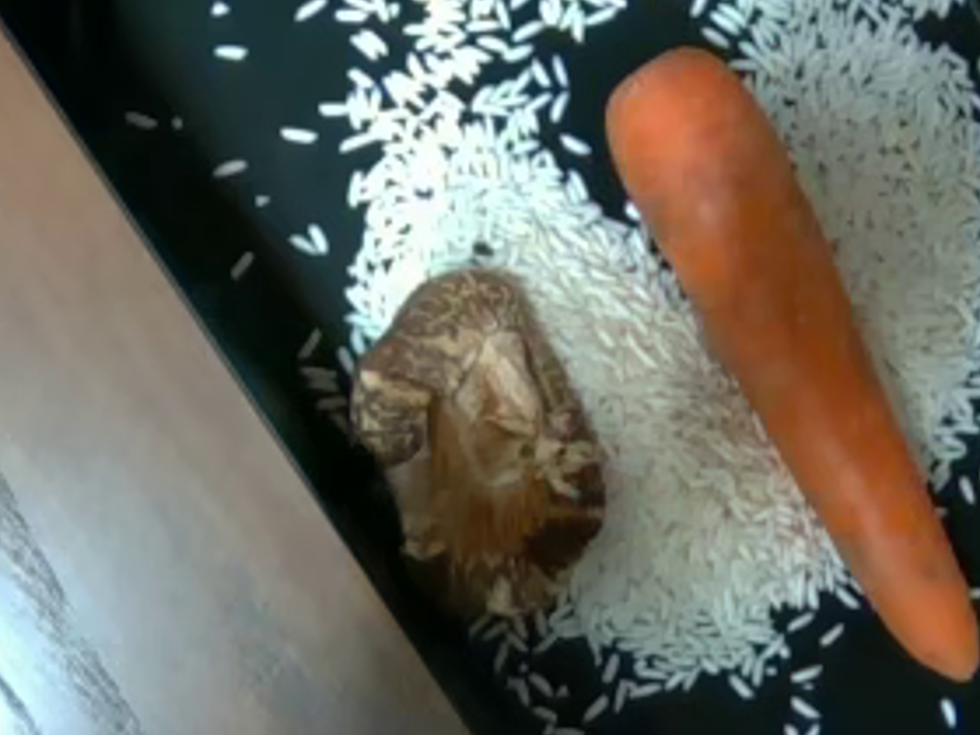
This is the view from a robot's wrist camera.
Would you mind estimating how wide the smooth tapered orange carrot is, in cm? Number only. 2.4
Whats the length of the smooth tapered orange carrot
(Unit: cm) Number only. 13.8
